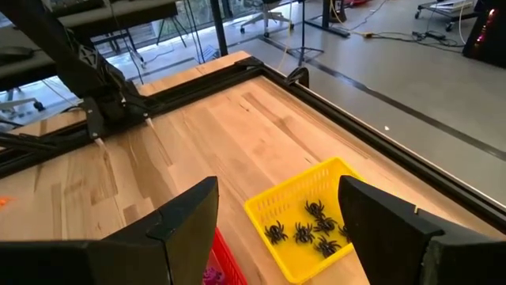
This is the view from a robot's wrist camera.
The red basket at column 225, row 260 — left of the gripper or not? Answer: yes
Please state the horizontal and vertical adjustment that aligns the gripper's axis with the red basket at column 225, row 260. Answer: 48 mm to the left; 178 mm down
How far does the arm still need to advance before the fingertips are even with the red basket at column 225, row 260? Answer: 134 mm
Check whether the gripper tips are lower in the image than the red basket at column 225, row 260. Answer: no
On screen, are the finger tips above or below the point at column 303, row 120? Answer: below
